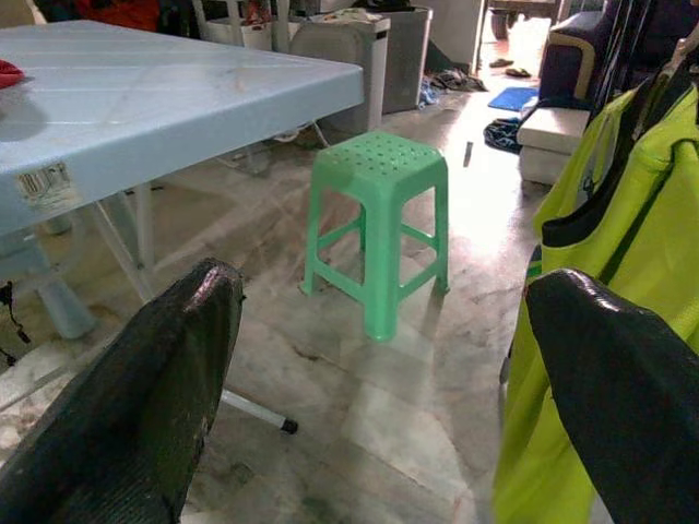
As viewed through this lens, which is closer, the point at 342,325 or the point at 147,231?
the point at 147,231

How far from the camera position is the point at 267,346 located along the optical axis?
1.13 metres

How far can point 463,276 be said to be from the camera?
1352mm

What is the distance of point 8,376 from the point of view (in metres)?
1.07

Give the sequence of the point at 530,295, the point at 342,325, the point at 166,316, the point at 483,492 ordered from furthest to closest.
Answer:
the point at 342,325, the point at 483,492, the point at 530,295, the point at 166,316

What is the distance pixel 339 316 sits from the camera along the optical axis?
1.22 meters

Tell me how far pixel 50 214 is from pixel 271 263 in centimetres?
109.1

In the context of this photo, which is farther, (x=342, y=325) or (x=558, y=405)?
(x=342, y=325)

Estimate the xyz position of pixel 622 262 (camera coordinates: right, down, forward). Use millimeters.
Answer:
(228, 4, 371)

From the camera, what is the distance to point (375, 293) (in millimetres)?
1053

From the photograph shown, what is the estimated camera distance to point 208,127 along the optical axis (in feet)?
1.33

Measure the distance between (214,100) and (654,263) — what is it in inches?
15.92

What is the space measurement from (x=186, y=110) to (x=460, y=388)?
856mm

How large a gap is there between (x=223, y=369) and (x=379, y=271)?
3.070 ft

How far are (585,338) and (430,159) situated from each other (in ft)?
3.30

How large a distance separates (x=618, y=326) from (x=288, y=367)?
41.40 inches

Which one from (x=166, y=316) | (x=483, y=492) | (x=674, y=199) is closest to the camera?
(x=166, y=316)

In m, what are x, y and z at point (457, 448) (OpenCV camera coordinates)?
(0.217, 0.390, 0.900)

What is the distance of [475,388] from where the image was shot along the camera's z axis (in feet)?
3.34

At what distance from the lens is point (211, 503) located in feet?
2.73

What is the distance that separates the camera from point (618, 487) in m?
0.07

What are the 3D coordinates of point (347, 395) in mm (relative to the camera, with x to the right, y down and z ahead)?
(-7, 315, 1006)

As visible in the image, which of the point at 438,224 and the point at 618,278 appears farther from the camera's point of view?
the point at 438,224
